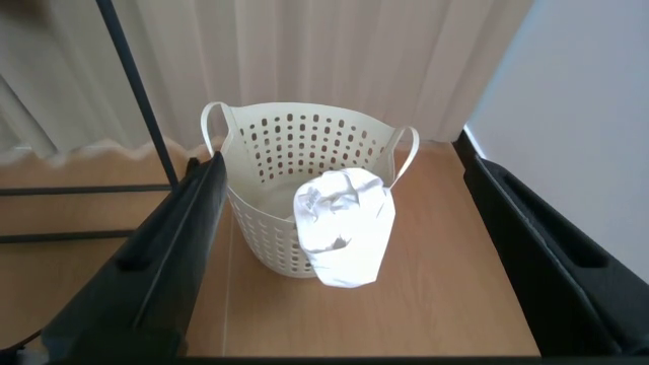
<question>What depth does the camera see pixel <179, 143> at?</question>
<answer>Roughly 111.5 cm</answer>
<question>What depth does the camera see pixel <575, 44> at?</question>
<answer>Roughly 77.4 cm</answer>
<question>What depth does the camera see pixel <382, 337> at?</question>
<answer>Roughly 80.9 cm</answer>
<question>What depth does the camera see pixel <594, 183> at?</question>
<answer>Roughly 74.7 cm</answer>
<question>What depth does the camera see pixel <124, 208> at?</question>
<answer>Roughly 98.7 cm</answer>
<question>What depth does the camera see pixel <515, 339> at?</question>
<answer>Roughly 83.3 cm</answer>
